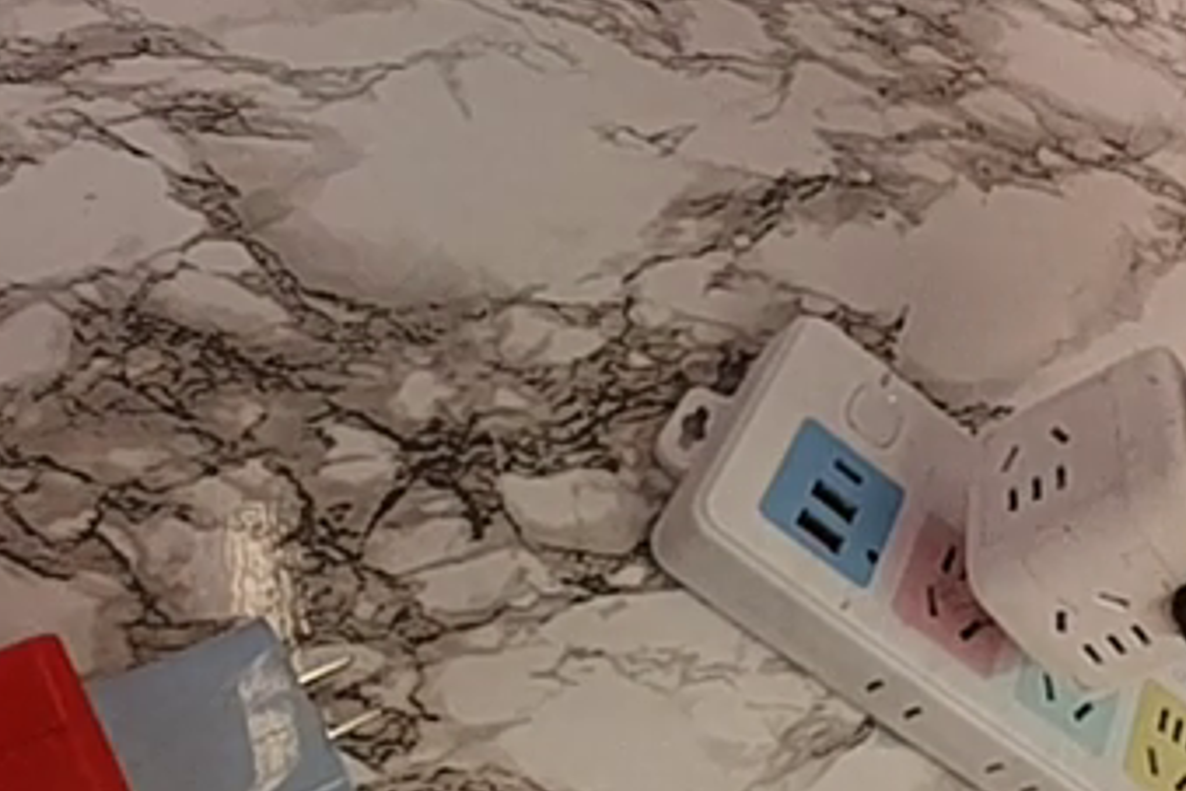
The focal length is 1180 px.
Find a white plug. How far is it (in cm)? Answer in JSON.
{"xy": [1114, 491], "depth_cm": 24.4}
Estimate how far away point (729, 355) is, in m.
0.34
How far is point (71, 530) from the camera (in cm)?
22.6
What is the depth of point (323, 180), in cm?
29.7
